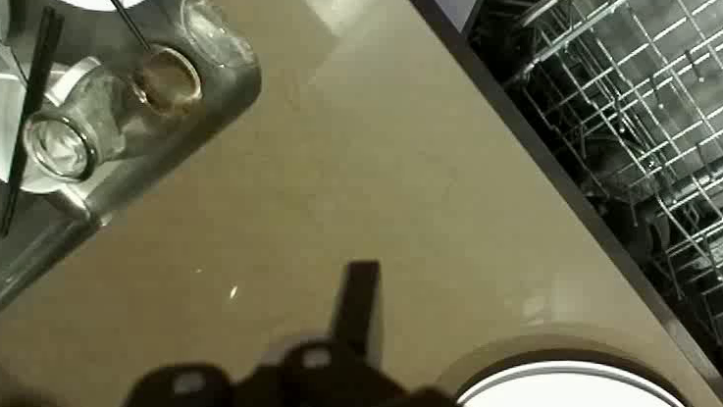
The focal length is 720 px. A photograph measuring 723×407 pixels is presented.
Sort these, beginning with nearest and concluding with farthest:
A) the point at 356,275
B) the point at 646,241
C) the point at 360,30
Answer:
the point at 356,275, the point at 360,30, the point at 646,241

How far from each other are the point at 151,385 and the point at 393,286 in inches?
15.68

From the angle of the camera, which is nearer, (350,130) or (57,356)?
(350,130)

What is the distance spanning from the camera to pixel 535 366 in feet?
1.601

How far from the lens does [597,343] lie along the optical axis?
1.584 feet

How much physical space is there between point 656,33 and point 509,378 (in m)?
0.407

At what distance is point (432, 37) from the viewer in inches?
16.29

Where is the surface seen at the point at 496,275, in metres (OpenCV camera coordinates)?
(0.091, 0.048, 0.477)

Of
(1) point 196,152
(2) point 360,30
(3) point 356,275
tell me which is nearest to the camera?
(3) point 356,275

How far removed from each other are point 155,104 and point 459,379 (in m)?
0.380

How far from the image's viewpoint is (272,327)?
55.2 centimetres

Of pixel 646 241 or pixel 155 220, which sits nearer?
pixel 155 220

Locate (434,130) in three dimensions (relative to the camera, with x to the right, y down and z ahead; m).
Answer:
(0.045, -0.045, 0.440)

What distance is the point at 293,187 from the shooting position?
0.486 meters

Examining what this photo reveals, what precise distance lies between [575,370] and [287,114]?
25.8cm

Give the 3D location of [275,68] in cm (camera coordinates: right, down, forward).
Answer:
(-5.1, -8.2, 45.0)

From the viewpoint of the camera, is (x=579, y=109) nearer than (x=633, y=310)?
No

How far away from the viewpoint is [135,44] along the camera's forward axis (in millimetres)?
673

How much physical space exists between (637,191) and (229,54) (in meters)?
0.444

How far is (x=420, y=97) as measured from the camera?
43.2 cm

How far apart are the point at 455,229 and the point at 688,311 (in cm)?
48.6

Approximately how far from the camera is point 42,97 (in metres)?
0.635

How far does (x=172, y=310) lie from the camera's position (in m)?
0.570
